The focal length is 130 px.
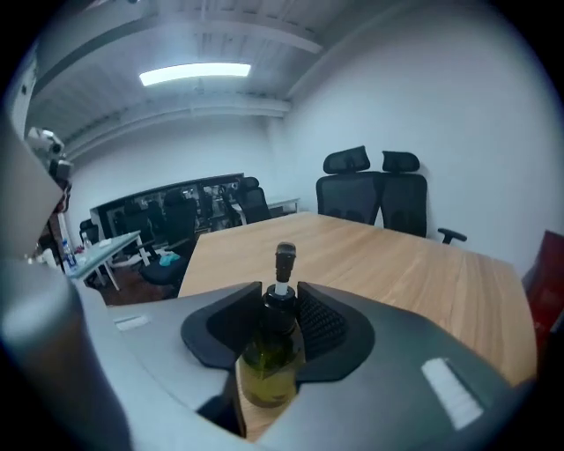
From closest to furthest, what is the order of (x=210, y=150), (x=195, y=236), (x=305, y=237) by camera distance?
(x=305, y=237) < (x=195, y=236) < (x=210, y=150)

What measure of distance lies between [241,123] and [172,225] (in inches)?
73.33

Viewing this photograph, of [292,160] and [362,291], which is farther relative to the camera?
[292,160]

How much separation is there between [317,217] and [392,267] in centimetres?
54.6

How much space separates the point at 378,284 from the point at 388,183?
721 millimetres

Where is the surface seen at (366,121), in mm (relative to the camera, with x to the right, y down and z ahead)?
(653, -795, 791)

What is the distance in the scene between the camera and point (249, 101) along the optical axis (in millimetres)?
1335

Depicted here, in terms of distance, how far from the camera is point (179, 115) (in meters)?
1.15

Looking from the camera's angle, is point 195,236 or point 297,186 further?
point 297,186

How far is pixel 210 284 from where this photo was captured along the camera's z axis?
0.31 metres

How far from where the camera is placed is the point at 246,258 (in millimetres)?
425

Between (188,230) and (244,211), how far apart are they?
55.2cm

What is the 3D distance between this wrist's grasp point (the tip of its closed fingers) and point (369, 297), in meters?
0.22

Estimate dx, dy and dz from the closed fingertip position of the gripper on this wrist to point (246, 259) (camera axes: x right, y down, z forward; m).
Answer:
(-0.114, 0.067, 0.315)

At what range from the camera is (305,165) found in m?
1.60

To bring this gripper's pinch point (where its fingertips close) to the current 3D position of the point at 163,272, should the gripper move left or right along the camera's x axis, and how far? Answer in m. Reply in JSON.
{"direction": "left", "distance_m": 0.800}

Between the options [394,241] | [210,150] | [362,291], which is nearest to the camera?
[362,291]

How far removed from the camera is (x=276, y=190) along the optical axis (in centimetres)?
224.3

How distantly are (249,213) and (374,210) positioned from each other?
1078mm

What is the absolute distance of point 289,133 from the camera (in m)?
1.71

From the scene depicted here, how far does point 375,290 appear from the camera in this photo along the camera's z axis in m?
0.22

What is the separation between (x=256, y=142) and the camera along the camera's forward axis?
1.95 m

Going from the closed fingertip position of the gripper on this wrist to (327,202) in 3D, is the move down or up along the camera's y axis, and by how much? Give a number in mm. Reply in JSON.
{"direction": "up", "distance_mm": 197}

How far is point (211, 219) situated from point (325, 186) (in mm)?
1998

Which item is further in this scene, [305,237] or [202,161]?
[202,161]

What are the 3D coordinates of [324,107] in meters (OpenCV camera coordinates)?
(0.426, -1.177, 1.070)

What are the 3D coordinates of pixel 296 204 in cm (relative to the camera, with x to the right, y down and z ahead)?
(18.5, -25.0, 178.2)
